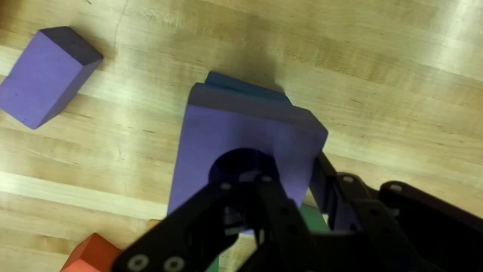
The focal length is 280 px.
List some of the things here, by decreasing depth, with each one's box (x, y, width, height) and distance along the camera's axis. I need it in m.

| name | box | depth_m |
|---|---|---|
| red block | [61, 233, 60, 39] | 0.302 |
| blue block | [205, 71, 87, 34] | 0.229 |

